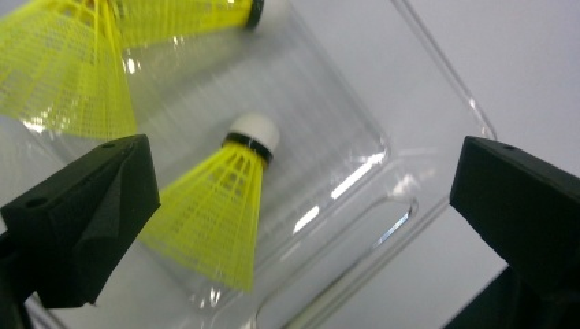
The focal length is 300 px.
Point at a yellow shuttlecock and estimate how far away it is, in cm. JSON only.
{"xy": [219, 211], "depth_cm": 13.7}
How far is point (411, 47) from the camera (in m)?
0.19
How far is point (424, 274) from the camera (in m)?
0.20
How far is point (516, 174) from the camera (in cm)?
7.0
